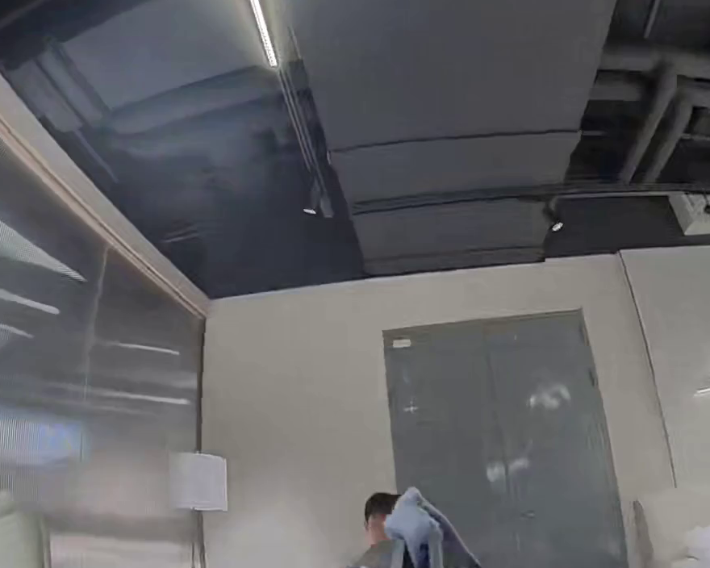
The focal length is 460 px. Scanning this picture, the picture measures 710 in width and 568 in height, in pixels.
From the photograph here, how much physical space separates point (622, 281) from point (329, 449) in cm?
248.5

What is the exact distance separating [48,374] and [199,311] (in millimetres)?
1675

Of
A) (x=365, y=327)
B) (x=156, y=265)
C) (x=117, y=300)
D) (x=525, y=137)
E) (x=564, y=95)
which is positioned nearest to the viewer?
(x=564, y=95)

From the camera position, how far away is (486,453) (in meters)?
2.703

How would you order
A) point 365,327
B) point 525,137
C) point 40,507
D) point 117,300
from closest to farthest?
point 40,507
point 525,137
point 117,300
point 365,327

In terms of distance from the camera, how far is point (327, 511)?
269.6 cm

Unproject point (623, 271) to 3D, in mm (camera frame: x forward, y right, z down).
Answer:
(3106, 2034, -146)

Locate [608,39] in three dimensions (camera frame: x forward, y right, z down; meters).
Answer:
(2.492, 1.593, -1.703)

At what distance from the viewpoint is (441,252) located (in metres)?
3.235

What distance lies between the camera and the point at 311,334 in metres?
3.312

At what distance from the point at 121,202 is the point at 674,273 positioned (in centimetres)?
461.1

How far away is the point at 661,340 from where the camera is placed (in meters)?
2.784

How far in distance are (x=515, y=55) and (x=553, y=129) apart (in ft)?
1.783

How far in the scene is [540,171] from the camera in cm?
244.1

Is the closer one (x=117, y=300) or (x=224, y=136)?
(x=117, y=300)

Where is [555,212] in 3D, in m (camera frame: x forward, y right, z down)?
(2.465, 1.139, -0.439)

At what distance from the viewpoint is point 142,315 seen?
271.2 cm

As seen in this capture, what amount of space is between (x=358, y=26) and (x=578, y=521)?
2.963 m

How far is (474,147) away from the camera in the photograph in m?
2.292

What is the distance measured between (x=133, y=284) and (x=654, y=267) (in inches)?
145.66

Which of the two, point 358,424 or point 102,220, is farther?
point 358,424

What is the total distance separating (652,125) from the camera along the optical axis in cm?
278.6

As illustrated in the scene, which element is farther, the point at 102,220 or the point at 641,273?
the point at 641,273
